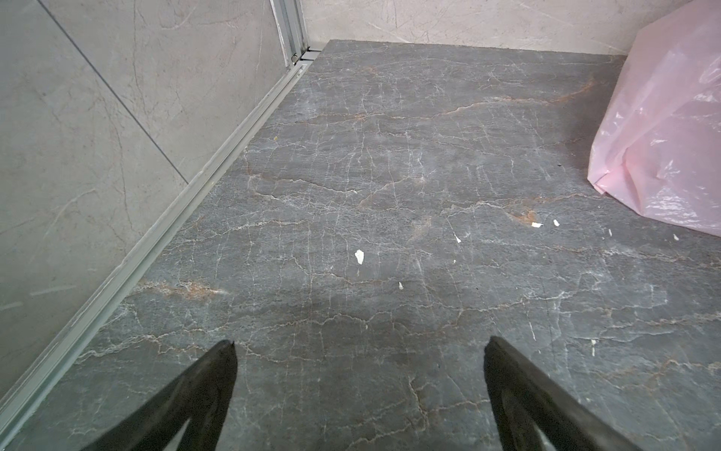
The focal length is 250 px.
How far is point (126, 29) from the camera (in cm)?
21.9
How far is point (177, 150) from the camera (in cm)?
28.3
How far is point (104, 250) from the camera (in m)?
0.232
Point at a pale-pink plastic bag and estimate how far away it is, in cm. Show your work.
Position in the image: (654, 165)
Opposite edges: (654, 22), (654, 218)
Span in the image = 218 - 22 = 196 px
Physical span ~ 13.2 cm
Distance = focal length * physical span / span in the image = 250 * 13.2 / 196 = 16.8 cm
